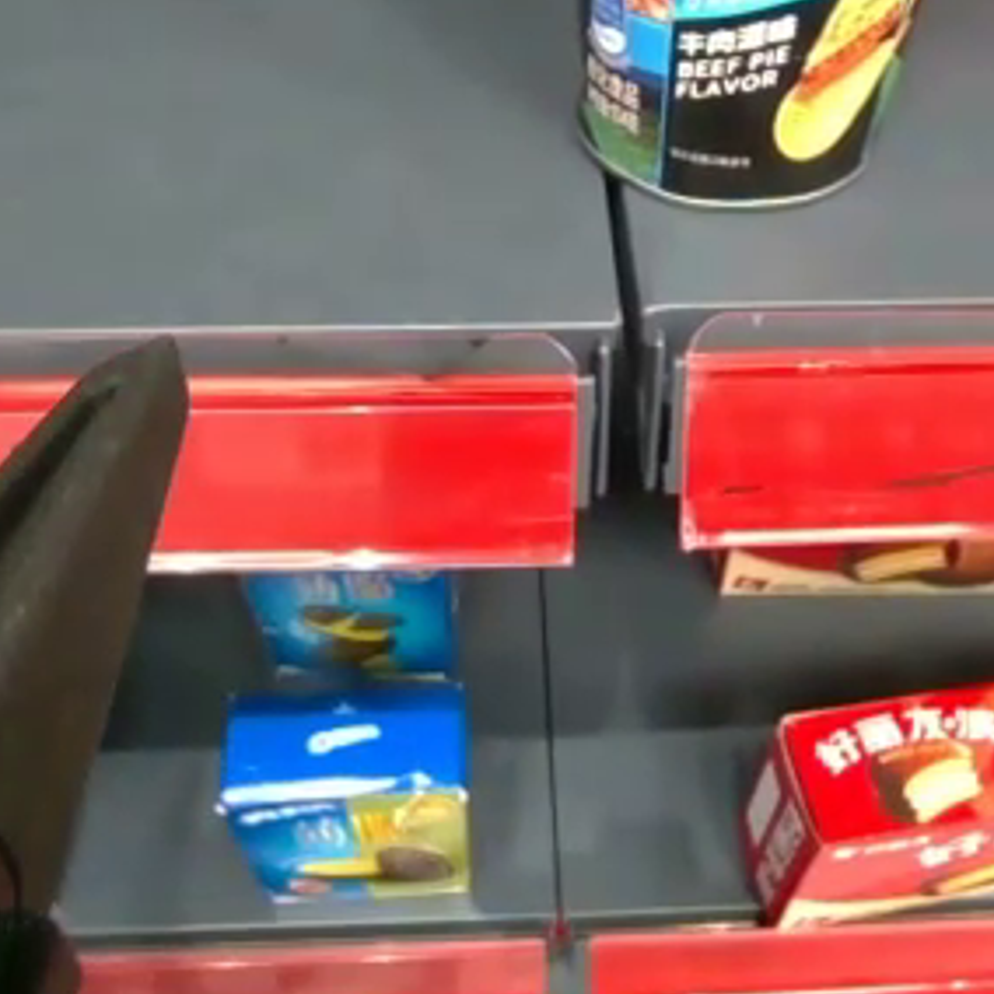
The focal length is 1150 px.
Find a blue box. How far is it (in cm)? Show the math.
Location: (341, 806)
Edge pixels: (221, 798), (463, 788)
Size in pixels = √((463 - 221)² + (798 - 788)²) = 242 px
Actual size ≈ 9.1 cm
Depth = focal length × actual size / size in pixels = 1150 × 9.1 / 242 = 43.2 cm
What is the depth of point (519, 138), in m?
0.246
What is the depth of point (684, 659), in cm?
59.2
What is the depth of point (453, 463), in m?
0.214
